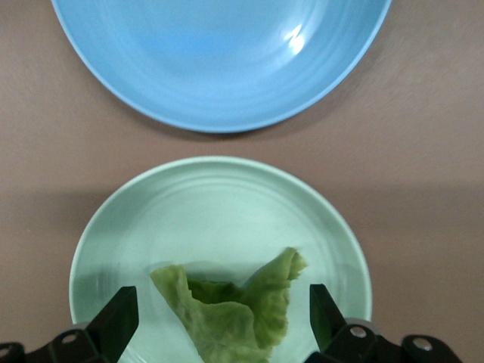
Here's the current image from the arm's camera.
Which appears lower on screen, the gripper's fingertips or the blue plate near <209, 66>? the gripper's fingertips
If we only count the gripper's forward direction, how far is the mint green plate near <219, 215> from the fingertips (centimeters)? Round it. 4 cm
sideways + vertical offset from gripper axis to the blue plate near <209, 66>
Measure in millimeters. left: 11 mm, up: 130 mm
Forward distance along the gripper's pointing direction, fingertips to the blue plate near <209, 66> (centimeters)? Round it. 4 cm
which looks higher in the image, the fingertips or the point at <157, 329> the fingertips
